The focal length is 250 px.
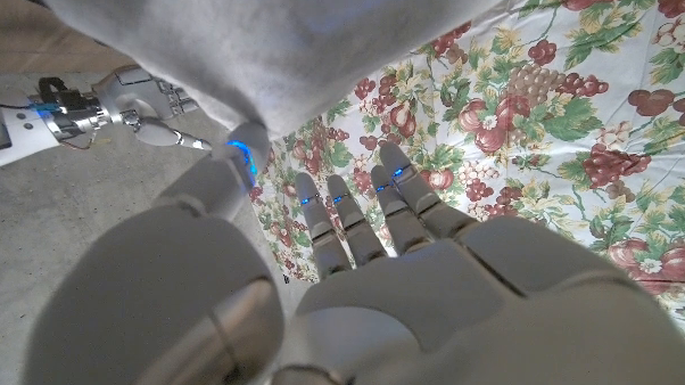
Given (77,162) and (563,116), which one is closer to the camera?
(563,116)

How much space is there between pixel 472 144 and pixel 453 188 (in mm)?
115

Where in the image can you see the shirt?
(287, 47)

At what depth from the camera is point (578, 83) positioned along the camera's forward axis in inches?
19.25

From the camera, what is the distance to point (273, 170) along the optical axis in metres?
0.966

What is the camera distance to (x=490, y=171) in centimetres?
61.7

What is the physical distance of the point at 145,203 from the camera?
88.2 centimetres

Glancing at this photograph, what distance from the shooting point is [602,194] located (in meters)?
0.508

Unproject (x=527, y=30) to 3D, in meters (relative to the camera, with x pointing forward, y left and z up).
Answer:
(0.503, -0.359, 0.288)

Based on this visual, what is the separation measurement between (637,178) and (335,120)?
26.75 inches

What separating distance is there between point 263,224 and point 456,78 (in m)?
0.857

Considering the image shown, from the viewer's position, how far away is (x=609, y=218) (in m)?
0.510

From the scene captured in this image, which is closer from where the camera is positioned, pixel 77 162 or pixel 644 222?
pixel 644 222

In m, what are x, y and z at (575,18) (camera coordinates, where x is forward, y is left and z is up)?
(0.465, -0.417, 0.285)

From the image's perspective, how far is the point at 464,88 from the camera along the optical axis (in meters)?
0.588

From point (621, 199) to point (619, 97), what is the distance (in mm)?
181

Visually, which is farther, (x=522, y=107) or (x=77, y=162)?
(x=77, y=162)

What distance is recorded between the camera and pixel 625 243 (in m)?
0.504
